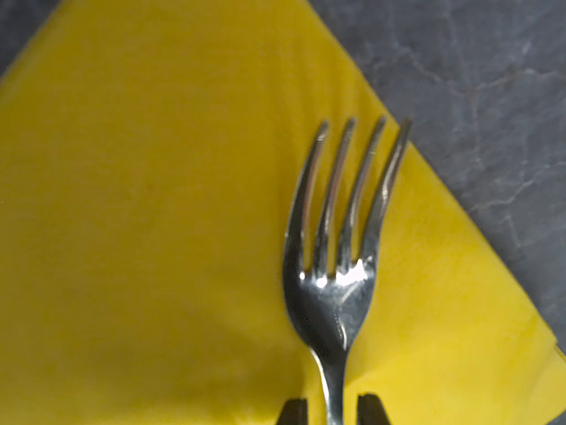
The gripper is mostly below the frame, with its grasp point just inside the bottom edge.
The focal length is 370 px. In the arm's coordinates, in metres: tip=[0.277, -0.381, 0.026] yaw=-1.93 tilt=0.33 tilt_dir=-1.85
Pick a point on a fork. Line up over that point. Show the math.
Fork: at (326, 302)
Spot straight below the gripper: (309, 392)
Offset right in the image ≈ 0.003 m
Offset up in the image ≈ 0.031 m
Image right, in the arm's axes = (cos(yaw), sin(yaw)) = (cos(-1.93), sin(-1.93)) = (-0.352, -0.936)
Image up, in the arm's axes = (-sin(yaw), cos(yaw)) = (0.936, -0.352)
Move = offset right × image right + offset up × image up = 0.003 × (-0.352, -0.936) + 0.031 × (0.936, -0.352) = (0.028, -0.014) m
Goal = tip + move = (0.277, -0.381) + (0.028, -0.014) = (0.305, -0.395) m
Length of the move = √(0.028² + (-0.014)²) = 0.031 m
Lined up before moving (within 0.02 m)? 0.031 ≥ 0.02, so no
